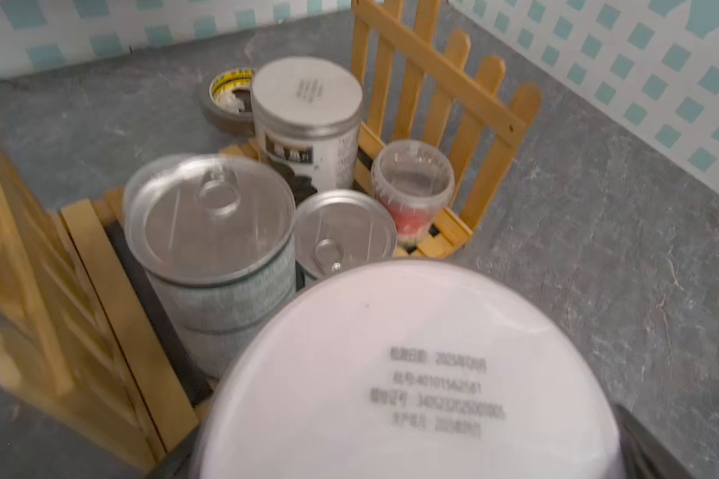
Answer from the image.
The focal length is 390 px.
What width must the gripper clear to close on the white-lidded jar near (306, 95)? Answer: Approximately 7.6 centimetres.
